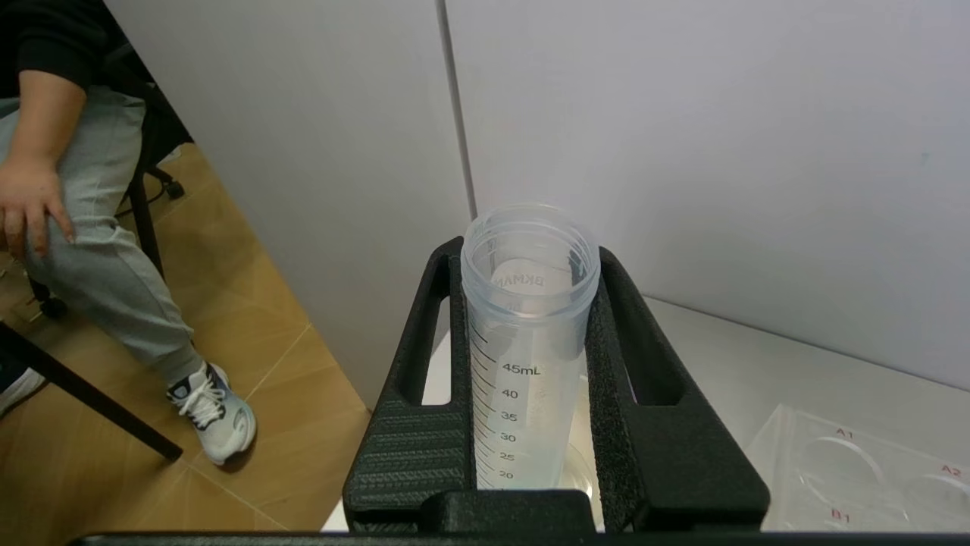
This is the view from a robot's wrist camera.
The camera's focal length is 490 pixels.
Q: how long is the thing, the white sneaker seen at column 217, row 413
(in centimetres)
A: Roughly 22.7 cm
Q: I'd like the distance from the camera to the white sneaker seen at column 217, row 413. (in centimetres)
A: Roughly 117.7 cm
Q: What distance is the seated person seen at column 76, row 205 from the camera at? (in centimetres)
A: Roughly 93.0 cm
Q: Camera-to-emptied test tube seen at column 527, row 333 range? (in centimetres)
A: Roughly 10.9 cm
